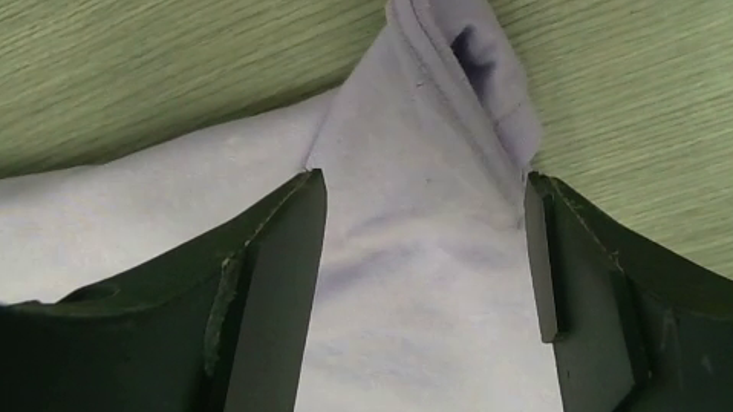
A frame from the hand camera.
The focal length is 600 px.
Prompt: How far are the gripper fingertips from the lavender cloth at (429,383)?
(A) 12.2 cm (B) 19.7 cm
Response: A

